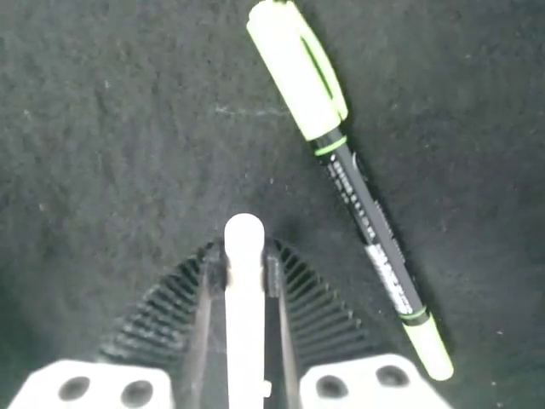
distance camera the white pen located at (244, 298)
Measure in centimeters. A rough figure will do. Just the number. 12
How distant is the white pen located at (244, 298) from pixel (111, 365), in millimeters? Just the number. 51
